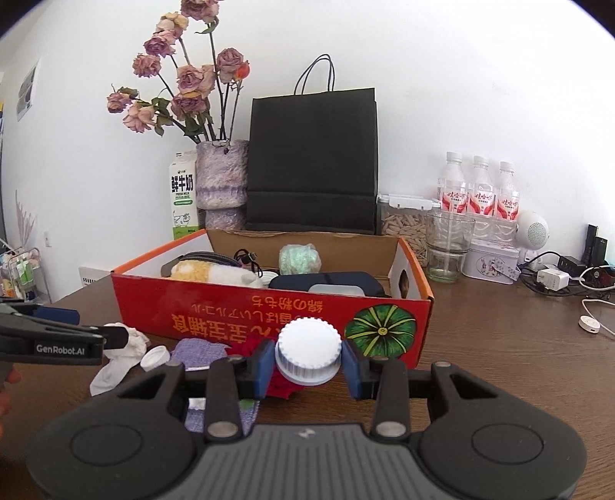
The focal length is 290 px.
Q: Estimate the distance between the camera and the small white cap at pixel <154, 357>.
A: 22.6 centimeters
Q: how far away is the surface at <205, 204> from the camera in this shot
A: 56.7 centimeters
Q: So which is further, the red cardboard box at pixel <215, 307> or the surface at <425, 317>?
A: the red cardboard box at pixel <215, 307>
